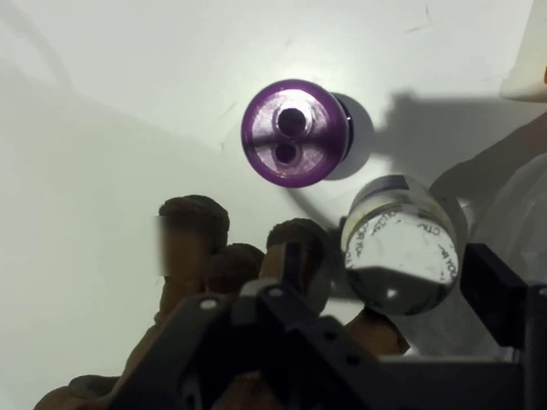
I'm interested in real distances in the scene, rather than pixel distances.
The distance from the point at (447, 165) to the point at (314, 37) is 9.7 centimeters.
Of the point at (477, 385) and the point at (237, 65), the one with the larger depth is the point at (237, 65).
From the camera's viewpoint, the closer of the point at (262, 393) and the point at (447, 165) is the point at (262, 393).
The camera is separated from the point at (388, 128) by 21.7 centimeters.
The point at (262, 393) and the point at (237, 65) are 16.7 centimeters apart.
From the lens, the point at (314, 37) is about 21.9 centimeters away.
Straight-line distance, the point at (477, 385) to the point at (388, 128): 15.5 centimeters.
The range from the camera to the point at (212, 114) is 24.1 centimeters.
